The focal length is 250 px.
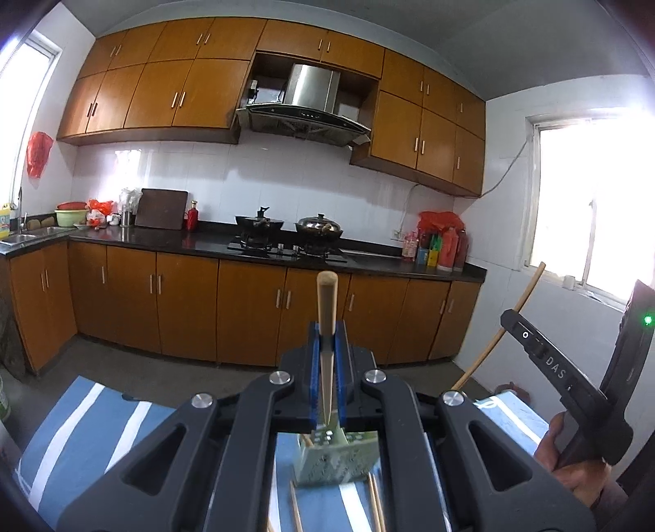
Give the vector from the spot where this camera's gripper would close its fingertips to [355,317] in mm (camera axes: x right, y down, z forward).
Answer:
(184, 286, 1437)

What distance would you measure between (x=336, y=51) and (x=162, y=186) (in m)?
1.641

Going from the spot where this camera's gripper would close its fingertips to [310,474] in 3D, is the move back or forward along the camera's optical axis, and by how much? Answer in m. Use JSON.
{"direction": "forward", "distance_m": 0.153}

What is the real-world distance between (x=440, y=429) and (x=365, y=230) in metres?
2.051

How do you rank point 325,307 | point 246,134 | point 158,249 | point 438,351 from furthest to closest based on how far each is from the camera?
point 438,351, point 246,134, point 158,249, point 325,307

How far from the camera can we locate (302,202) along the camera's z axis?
1883 mm

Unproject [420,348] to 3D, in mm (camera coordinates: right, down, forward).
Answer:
(724, 628, 1782)

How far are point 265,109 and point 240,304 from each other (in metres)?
1.164

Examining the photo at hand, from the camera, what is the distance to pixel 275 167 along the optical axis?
1.772 meters

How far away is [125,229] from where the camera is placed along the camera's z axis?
136.4 cm

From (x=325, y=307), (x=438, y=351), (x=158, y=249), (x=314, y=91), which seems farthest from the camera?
(x=438, y=351)

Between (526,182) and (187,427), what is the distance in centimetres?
216.7

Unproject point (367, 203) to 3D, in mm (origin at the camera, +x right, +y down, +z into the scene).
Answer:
(340, -527, 2010)

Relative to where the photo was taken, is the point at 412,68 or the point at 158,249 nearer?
the point at 158,249

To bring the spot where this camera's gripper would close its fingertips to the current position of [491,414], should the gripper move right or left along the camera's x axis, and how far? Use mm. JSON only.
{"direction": "right", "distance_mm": 466}

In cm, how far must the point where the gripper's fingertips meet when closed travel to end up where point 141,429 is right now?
46.9

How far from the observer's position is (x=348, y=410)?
65 millimetres

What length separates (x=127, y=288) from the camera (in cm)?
115.8

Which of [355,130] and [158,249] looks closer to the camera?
[158,249]

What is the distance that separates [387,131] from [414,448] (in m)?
1.838

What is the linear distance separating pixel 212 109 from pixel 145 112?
0.505 metres

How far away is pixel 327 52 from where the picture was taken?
128.9cm

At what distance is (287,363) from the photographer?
8.7 centimetres

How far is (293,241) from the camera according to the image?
1.686 metres

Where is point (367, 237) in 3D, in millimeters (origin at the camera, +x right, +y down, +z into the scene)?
(344, -251, 2075)

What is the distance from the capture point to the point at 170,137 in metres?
1.401

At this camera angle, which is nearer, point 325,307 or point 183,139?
point 325,307
